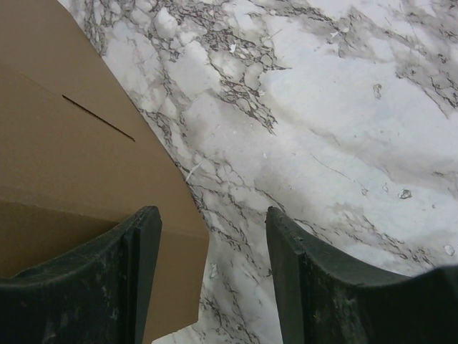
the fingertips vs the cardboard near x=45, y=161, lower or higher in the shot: lower
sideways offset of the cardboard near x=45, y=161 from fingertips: left by 0.055 m
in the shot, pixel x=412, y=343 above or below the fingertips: below
